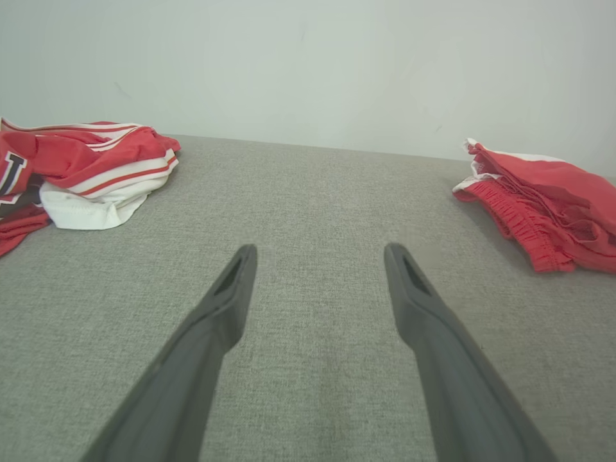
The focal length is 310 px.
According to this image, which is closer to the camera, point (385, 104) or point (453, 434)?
point (453, 434)

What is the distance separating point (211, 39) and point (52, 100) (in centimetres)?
32.2

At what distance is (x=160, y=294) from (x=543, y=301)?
27.0 cm

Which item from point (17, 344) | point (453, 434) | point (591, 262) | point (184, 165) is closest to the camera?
point (453, 434)

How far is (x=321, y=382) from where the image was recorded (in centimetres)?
16.5

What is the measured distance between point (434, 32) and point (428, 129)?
161mm

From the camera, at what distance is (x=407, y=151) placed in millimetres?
620

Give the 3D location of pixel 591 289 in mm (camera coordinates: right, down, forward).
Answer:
(225, 46, 229)

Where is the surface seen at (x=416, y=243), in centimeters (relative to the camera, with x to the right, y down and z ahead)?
(9.1, 1.0, 25.5)

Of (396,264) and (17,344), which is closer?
(396,264)

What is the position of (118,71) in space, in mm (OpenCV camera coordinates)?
(-330, -279, 547)

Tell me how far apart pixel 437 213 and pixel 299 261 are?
0.499 feet

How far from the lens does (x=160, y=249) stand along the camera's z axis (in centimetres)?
23.2

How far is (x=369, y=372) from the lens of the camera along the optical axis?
170 mm

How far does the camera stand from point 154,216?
265mm

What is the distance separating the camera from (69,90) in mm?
562

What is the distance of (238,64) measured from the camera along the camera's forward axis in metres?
0.54

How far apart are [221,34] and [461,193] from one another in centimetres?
46.4

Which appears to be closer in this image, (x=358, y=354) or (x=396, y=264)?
(x=396, y=264)

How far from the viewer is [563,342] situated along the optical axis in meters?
0.19

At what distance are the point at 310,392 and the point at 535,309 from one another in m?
0.17

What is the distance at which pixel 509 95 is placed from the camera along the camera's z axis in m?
0.56

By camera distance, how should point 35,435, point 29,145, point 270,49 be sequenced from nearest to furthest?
point 35,435
point 29,145
point 270,49
